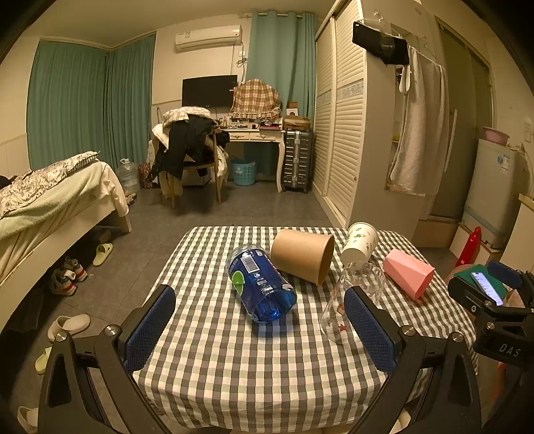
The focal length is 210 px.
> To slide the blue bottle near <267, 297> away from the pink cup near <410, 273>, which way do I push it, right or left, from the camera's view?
left
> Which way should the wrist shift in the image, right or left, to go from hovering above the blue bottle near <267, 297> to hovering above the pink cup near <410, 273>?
right
